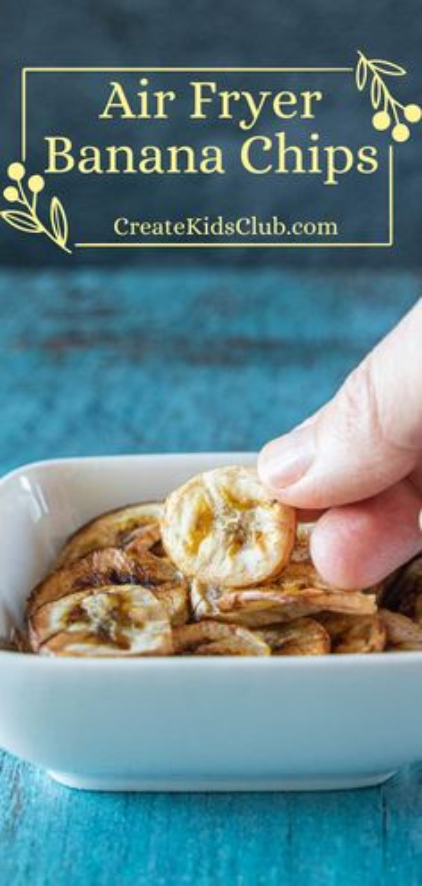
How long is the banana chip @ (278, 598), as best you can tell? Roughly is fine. 0.04 m
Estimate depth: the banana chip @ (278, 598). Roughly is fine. 0.45 m
